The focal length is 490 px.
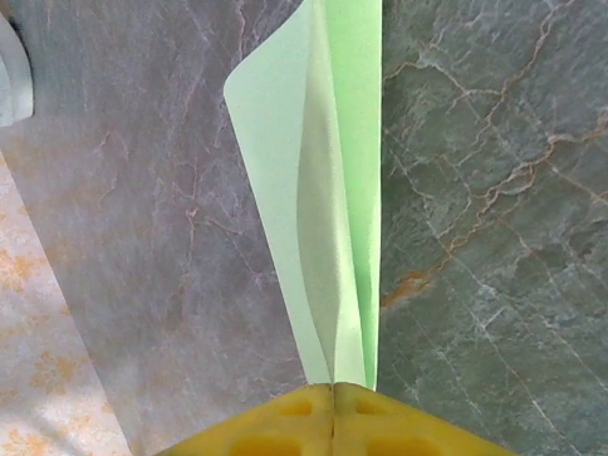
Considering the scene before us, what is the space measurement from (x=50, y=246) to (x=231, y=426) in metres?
0.547

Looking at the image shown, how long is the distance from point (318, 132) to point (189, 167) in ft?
0.309

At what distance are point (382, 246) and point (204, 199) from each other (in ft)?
0.335

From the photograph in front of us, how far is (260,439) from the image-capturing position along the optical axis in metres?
0.072

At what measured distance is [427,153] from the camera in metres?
0.112

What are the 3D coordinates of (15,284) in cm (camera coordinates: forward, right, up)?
(62.5, -35.4, -7.0)

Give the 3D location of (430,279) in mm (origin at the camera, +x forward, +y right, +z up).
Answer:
(125, 33, -13)

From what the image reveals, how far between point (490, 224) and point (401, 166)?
0.087 ft

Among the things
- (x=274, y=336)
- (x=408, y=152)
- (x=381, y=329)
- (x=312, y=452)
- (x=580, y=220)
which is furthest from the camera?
(x=274, y=336)

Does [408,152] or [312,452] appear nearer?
[312,452]

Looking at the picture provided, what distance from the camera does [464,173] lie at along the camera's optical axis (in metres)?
0.106

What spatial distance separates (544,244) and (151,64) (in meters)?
0.175

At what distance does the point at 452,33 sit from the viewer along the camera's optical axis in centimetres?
9.7

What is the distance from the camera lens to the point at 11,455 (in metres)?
0.583

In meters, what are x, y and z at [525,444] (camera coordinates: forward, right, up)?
(0.118, 0.055, -0.054)

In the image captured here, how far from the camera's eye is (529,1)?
0.084 metres

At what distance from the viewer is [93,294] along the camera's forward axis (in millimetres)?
457

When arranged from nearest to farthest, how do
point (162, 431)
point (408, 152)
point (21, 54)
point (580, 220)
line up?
point (580, 220) → point (408, 152) → point (21, 54) → point (162, 431)

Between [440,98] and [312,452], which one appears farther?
[440,98]

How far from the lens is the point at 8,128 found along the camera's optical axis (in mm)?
515

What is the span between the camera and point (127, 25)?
215mm

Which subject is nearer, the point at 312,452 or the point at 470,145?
the point at 312,452
